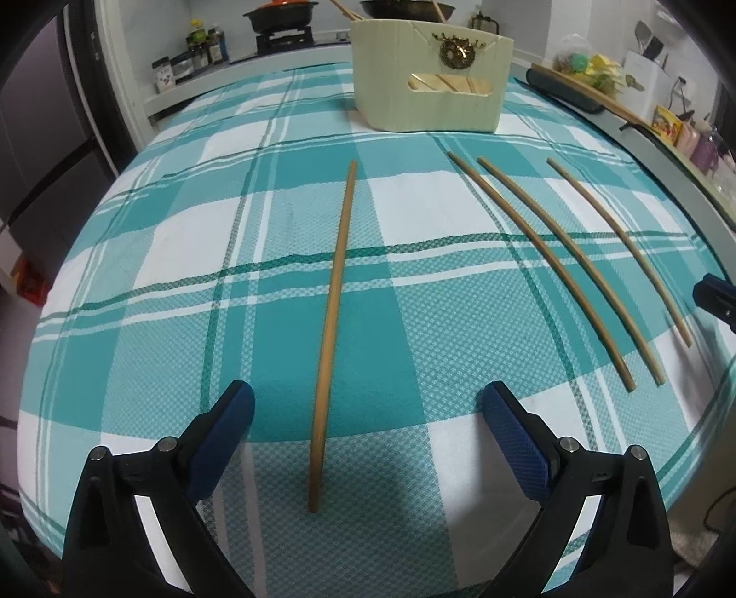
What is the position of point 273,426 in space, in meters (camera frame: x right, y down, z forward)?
(-0.038, 0.050, 0.105)

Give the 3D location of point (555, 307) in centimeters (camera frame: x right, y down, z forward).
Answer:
(10.5, 0.2, 13.3)

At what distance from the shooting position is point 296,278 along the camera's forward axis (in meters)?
0.147

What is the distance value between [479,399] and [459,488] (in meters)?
0.039

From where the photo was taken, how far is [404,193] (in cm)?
18.7

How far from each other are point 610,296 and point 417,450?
0.507ft

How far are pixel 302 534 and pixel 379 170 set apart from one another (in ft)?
0.762

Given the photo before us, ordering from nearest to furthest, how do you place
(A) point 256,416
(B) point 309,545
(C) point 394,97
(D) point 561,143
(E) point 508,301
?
(B) point 309,545 < (A) point 256,416 < (E) point 508,301 < (C) point 394,97 < (D) point 561,143

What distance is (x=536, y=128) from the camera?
0.288 m

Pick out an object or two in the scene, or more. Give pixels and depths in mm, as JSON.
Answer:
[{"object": "teal plaid tablecloth", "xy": [414, 285], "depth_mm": 143}]

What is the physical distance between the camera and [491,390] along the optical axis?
0.100m

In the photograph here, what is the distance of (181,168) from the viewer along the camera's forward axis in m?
0.241

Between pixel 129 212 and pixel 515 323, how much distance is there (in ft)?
1.130

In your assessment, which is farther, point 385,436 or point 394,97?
point 394,97

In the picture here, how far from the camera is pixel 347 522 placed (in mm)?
83

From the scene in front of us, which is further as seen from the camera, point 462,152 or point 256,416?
point 462,152

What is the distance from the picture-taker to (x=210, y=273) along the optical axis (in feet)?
0.500

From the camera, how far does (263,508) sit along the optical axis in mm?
85
